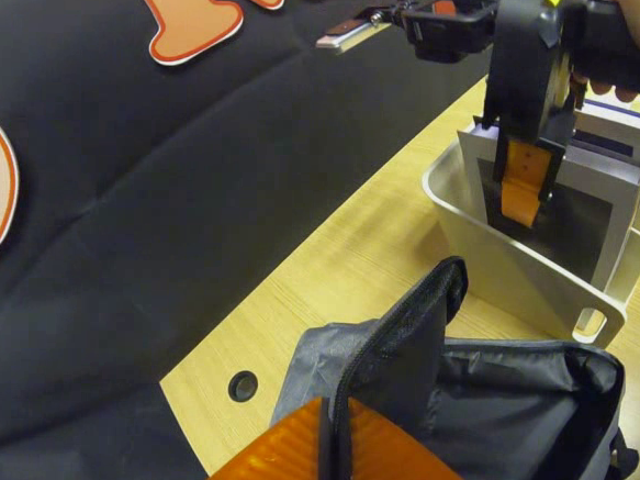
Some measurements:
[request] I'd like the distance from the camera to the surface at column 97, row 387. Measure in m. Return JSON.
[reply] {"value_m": 0.454}
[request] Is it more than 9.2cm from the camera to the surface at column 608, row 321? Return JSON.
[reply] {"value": true}
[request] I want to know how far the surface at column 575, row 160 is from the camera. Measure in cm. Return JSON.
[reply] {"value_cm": 19.8}
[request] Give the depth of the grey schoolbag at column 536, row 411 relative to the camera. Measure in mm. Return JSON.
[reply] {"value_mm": 273}
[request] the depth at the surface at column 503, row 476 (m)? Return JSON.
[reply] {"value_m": 0.242}
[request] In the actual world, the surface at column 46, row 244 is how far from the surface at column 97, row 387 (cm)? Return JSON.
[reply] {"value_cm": 31.1}
